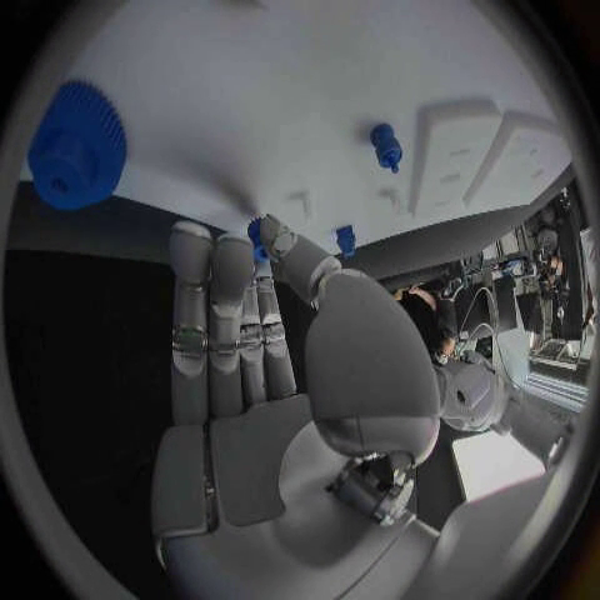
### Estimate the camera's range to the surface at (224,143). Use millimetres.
About 65 mm.

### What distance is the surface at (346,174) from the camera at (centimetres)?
About 9.9 cm.

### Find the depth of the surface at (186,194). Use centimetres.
About 8.7 cm.

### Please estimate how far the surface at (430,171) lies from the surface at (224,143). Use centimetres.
About 13.0 cm.

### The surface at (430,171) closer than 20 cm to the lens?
Yep.

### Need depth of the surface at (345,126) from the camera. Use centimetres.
About 6.6 cm.

